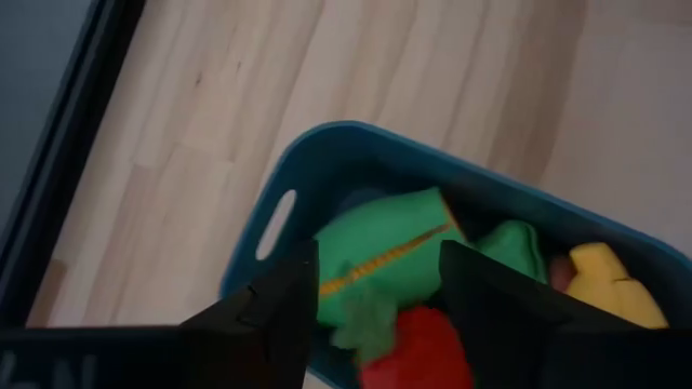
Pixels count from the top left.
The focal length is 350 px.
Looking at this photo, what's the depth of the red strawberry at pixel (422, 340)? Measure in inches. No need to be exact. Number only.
5

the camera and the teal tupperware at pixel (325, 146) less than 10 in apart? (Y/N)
Y.

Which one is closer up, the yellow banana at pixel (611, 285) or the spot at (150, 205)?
yellow banana at pixel (611, 285)

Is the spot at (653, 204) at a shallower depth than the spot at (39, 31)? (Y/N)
Y.

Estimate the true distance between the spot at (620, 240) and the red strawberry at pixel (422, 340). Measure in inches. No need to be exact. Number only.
3

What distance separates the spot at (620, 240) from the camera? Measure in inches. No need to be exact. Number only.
5

